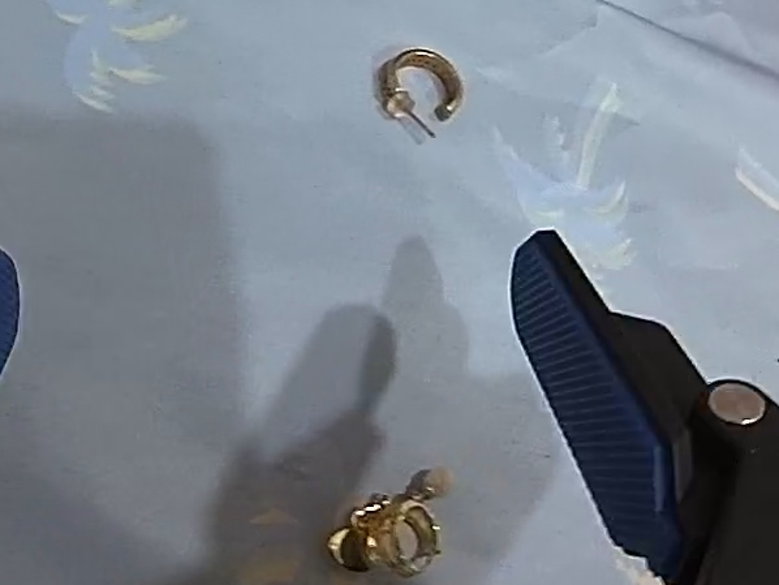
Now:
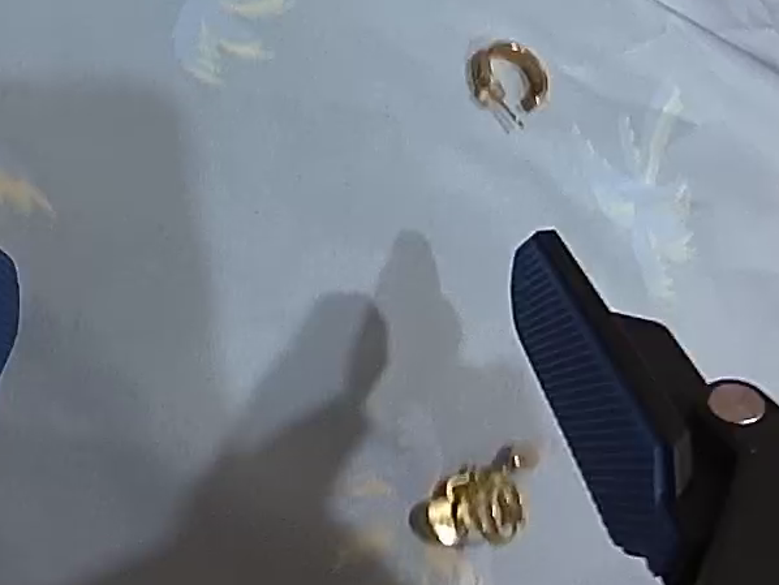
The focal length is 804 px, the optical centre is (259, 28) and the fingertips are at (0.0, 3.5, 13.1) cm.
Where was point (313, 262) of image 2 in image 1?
[208, 286]
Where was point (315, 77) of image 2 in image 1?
[210, 97]
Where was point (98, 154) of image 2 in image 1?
out of view
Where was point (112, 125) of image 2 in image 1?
[2, 157]
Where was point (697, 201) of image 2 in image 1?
[637, 203]
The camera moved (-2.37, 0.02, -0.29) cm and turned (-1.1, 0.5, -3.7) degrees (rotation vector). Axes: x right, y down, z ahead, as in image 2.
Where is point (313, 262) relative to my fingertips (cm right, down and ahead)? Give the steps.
Same point in image 1: (208, 286)
Lens distortion: small
Corrected for the turn = (208, 286) rotated by (1.1, -0.5, 3.7) degrees = (185, 265)
Shift in x = 185 - 313 = -128 px
Pixels from centre = 185 - 259 = -74 px
Depth = (focal length * move right - pixels from centre * move ahead) / shift = (804 * (-2.37) - (-74) * (-0.29)) / (-128) = (-1905.48 - 21.46) / (-128) = -1926.94 / (-128) = 15.1 cm
Right of the camera = (x - centre x) * depth / focal length = (313 - 259) * 15.1 / 804 = 1.0 cm
Down from the camera = (y - centre y) * depth / focal length = (262 - 28) * 15.1 / 804 = 4.4 cm
From the fingertips = (right, down, depth) - fingertips = (1.0, 4.4, 15.1) - (0.0, 3.5, 13.1) = (1.0, 0.9, 2.0) cm
Between the fingers? no
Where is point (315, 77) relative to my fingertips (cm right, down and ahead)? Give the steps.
Same point in image 1: (210, 97)
Lens distortion: small
Corrected for the turn = (210, 97) rotated by (1.1, -0.5, 3.7) degrees = (199, 78)
Shift in x = 199 - 315 = -116 px
Pixels from centre = 199 - 259 = -60 px
Depth = (focal length * move right - pixels from centre * move ahead) / shift = (804 * (-2.37) - (-60) * (-0.29)) / (-116) = (-1905.48 - 17.4) / (-116) = -1922.88 / (-116) = 16.6 cm
Right of the camera = (x - centre x) * depth / focal length = (315 - 259) * 16.6 / 804 = 1.2 cm
Down from the camera = (y - centre y) * depth / focal length = (77 - 28) * 16.6 / 804 = 1.0 cm
From the fingertips = (right, down, depth) - fingertips = (1.2, 1.0, 16.6) - (0.0, 3.5, 13.1) = (1.2, -2.5, 3.5) cm
Between the fingers? no
